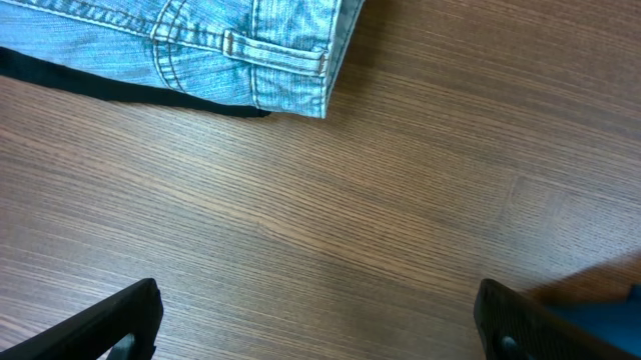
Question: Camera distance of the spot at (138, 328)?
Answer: 0.084 meters.

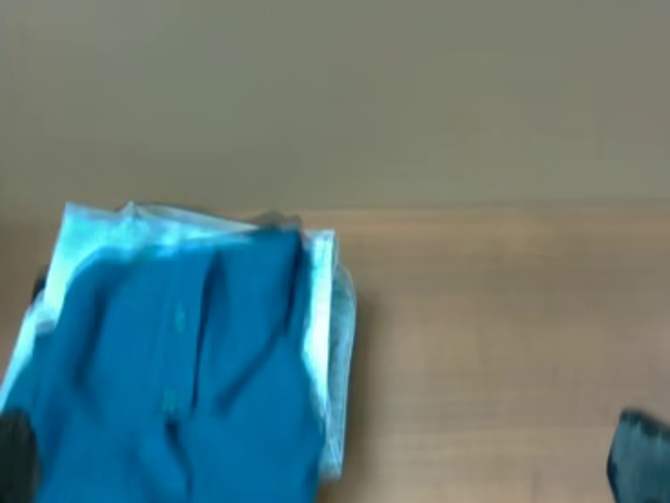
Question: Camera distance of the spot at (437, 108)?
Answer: 0.539 meters.

